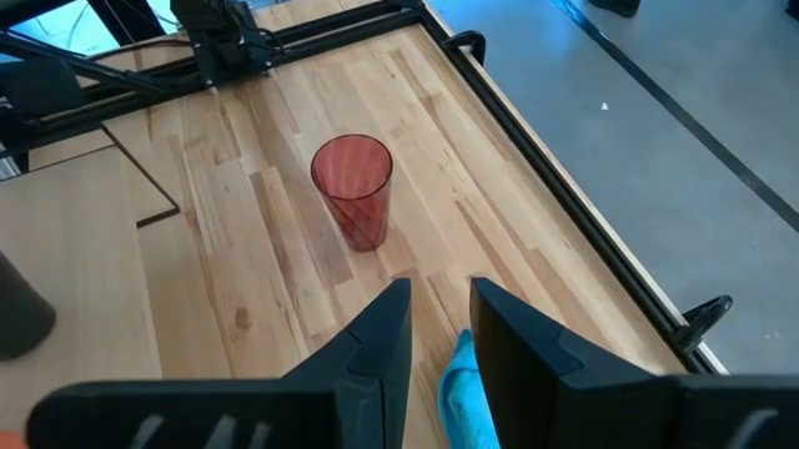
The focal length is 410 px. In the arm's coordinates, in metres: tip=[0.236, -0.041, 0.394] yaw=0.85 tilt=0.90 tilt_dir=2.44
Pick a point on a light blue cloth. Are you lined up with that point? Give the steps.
Light blue cloth: pixel (465, 410)
Spot straight below the gripper: (428, 427)
Offset right in the picture ≈ 0.039 m
Offset up in the picture ≈ 0.012 m
Picture right, in the arm's axes = (cos(yaw), sin(yaw)) = (cos(0.85), sin(0.85)) = (0.660, 0.751)
Picture up, in the arm's axes = (-sin(yaw), cos(yaw)) = (-0.751, 0.660)
Move = offset right × picture right + offset up × picture up = 0.039 × (0.660, 0.751) + 0.012 × (-0.751, 0.660) = (0.017, 0.037) m
Goal = tip + move = (0.236, -0.041) + (0.017, 0.037) = (0.253, -0.004) m
Length of the move = √(0.017² + 0.037²) = 0.041 m
Lined up (within 0.02 m)? 0.041 ≥ 0.02, so no
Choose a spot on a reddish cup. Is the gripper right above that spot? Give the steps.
Reddish cup: pixel (351, 164)
Spot straight below the gripper: (428, 427)
Offset right in the picture ≈ -0.085 m
Offset up in the picture ≈ 0.274 m
Picture right, in the arm's axes = (cos(yaw), sin(yaw)) = (cos(0.85), sin(0.85)) = (0.660, 0.751)
Picture up, in the arm's axes = (-sin(yaw), cos(yaw)) = (-0.751, 0.660)
Move = offset right × picture right + offset up × picture up = -0.085 × (0.660, 0.751) + 0.274 × (-0.751, 0.660) = (-0.262, 0.117) m
Goal = tip + move = (0.236, -0.041) + (-0.262, 0.117) = (-0.026, 0.076) m
Length of the move = √((-0.262)² + 0.117²) = 0.287 m
Lined up (within 0.02 m)? 0.287 ≥ 0.02, so no
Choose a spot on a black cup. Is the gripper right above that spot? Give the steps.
Black cup: pixel (26, 311)
Spot straight below the gripper: (428, 427)
Offset right in the picture ≈ -0.326 m
Offset up in the picture ≈ 0.069 m
Picture right, in the arm's axes = (cos(yaw), sin(yaw)) = (cos(0.85), sin(0.85)) = (0.660, 0.751)
Picture up, in the arm's axes = (-sin(yaw), cos(yaw)) = (-0.751, 0.660)
Move = offset right × picture right + offset up × picture up = -0.326 × (0.660, 0.751) + 0.069 × (-0.751, 0.660) = (-0.267, -0.199) m
Goal = tip + move = (0.236, -0.041) + (-0.267, -0.199) = (-0.031, -0.240) m
Length of the move = √((-0.267)² + (-0.199)²) = 0.333 m
Lined up (within 0.02 m)? 0.333 ≥ 0.02, so no
